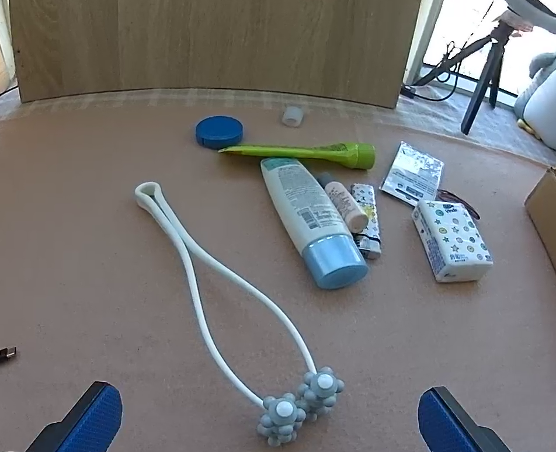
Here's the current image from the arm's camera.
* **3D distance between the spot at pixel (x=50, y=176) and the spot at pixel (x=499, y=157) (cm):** 57.0
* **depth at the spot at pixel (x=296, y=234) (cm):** 27.3
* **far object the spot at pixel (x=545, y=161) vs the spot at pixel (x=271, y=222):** spot at pixel (x=545, y=161)
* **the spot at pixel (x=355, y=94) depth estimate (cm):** 46.9
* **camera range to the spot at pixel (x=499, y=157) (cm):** 44.7
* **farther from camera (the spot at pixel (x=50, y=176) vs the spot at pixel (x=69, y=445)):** spot at pixel (x=50, y=176)
